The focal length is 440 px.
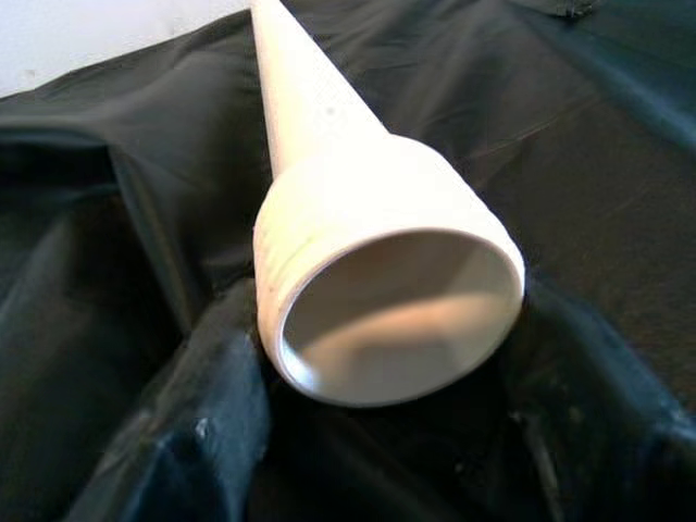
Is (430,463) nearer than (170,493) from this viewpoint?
No

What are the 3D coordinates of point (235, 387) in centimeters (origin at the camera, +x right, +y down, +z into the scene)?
(-1.6, 1.9, 6.4)

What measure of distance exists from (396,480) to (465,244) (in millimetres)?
44

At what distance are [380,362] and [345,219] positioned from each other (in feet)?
0.108

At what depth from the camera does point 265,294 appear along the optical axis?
0.225 feet

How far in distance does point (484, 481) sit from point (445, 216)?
51 millimetres

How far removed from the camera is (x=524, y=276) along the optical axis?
77mm

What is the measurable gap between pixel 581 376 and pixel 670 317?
0.101 feet

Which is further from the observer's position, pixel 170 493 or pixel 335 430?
pixel 335 430

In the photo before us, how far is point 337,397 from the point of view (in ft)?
0.257

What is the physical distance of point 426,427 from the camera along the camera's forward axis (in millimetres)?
86

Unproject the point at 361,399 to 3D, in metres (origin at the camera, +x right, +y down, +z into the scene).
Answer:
(0.003, 0.027, 0.080)

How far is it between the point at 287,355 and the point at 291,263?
0.019 m

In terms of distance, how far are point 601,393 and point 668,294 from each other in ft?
0.117

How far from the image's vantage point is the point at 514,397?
0.076 m

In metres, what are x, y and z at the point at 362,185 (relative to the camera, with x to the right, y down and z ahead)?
(0.003, -0.011, 0.069)

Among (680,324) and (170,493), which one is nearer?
(170,493)

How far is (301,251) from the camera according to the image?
0.064 m

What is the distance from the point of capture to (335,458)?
0.265 feet

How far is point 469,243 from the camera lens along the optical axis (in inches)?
2.99

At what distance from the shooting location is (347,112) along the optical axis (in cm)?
10.6
